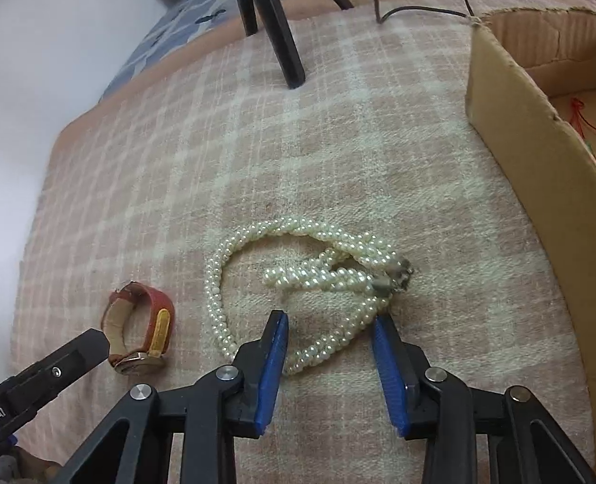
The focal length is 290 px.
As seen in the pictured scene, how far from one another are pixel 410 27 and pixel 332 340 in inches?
9.46

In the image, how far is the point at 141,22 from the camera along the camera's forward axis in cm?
58.8

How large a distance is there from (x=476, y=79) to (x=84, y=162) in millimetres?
424

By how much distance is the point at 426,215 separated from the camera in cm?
12.4

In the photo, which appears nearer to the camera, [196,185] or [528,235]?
[528,235]

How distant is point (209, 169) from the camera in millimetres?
191

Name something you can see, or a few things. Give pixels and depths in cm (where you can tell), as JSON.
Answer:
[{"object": "cardboard box", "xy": [546, 159], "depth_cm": 6.9}, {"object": "twisted white pearl necklace", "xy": [303, 280]}, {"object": "black tripod", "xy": [271, 3], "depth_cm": 16.3}]

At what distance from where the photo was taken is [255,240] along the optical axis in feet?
0.506

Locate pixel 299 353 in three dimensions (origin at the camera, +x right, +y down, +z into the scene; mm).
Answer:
(0, 48, 119)

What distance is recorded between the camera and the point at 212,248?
163 mm

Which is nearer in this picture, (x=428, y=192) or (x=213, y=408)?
(x=213, y=408)

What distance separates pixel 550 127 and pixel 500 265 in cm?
6.4

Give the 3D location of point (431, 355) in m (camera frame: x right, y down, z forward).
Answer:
(0.053, 0.046, 0.102)

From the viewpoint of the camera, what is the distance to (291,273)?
12.4 centimetres

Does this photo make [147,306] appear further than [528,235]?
Yes

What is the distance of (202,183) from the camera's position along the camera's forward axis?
0.188 m

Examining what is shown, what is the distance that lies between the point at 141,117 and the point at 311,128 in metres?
0.225

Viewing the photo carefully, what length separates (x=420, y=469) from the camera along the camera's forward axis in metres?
0.085
